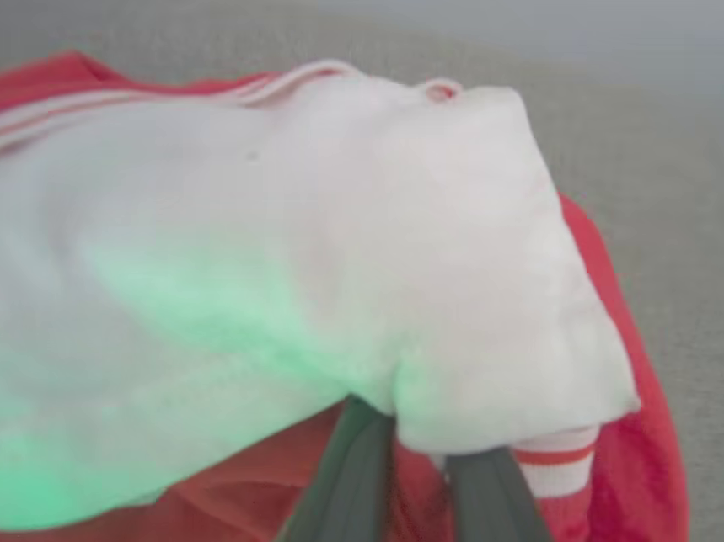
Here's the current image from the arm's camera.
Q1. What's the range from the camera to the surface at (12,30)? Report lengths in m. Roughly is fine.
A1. 0.21 meters

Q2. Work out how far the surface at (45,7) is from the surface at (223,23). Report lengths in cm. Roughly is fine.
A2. 8 centimeters

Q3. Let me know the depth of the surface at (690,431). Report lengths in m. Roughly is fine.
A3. 0.16 meters

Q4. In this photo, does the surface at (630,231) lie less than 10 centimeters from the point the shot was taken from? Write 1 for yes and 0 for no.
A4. 0

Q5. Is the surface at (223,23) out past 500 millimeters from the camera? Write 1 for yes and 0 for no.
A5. 0

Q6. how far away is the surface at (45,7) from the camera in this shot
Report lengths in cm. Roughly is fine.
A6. 22 centimeters

